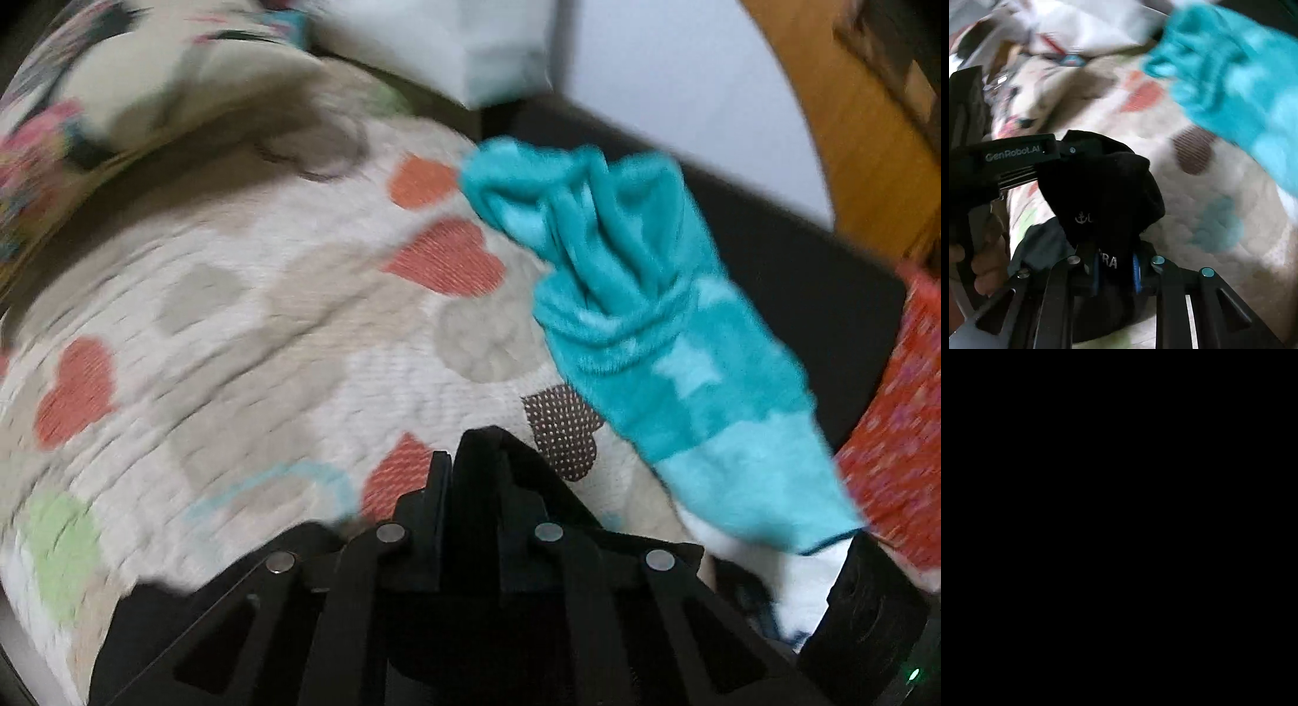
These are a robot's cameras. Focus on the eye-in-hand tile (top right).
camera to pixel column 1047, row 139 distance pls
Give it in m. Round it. about 0.10 m
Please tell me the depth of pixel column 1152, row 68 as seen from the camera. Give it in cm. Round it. about 27 cm
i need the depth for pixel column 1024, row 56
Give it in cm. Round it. about 48 cm
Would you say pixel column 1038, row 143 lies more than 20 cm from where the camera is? nope
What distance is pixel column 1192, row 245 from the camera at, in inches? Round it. about 5 in
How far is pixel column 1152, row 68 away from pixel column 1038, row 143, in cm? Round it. about 28 cm
